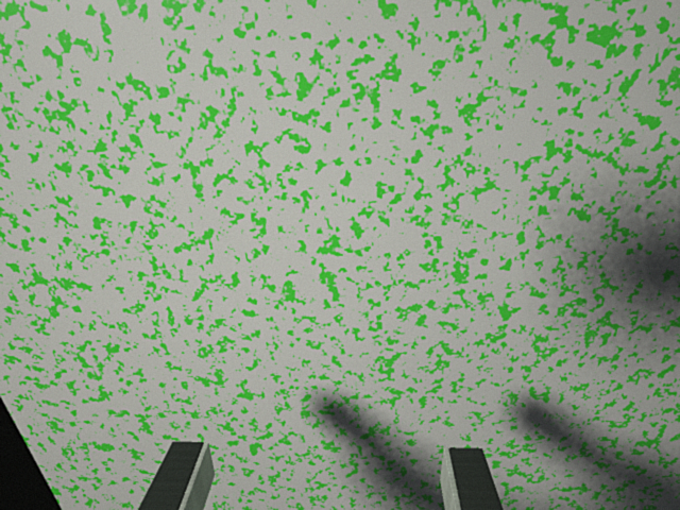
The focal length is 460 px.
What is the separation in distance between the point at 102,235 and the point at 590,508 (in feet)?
0.817

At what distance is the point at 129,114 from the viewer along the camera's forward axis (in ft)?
0.477

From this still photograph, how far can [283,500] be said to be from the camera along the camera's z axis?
0.225 m

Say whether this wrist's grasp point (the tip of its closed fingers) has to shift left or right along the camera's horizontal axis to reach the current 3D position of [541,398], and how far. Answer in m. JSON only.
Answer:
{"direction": "right", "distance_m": 0.088}

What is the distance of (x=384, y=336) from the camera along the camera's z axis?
0.594 feet

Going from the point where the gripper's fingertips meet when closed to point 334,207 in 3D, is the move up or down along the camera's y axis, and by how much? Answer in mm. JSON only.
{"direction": "up", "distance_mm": 75}

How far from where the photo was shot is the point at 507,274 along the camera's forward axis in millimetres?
168

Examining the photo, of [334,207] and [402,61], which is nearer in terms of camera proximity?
[402,61]

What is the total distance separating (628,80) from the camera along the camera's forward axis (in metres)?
0.139

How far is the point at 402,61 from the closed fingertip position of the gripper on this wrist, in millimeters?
119

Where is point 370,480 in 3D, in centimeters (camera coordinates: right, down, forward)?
(1.4, 10.6, 21.7)

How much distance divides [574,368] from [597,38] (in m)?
0.122

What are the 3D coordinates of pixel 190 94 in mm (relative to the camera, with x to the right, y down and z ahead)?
(-46, -49, 142)

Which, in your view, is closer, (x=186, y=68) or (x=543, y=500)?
(x=186, y=68)

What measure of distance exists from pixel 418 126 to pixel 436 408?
0.118 meters

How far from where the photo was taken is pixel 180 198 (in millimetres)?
157

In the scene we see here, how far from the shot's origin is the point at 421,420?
0.200 metres

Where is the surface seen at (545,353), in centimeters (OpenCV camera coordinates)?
(8.1, 3.9, 18.4)

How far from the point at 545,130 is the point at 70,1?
14.5 cm

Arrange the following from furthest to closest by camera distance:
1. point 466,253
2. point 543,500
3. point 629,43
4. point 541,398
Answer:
1. point 543,500
2. point 541,398
3. point 466,253
4. point 629,43

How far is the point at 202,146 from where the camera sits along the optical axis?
149 millimetres

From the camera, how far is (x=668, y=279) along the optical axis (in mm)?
169

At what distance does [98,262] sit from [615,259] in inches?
7.32

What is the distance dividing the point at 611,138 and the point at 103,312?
0.189 m

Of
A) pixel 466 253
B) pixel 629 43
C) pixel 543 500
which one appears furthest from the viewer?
pixel 543 500

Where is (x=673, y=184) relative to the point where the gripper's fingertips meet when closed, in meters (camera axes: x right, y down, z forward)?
(0.114, -0.082, 0.020)
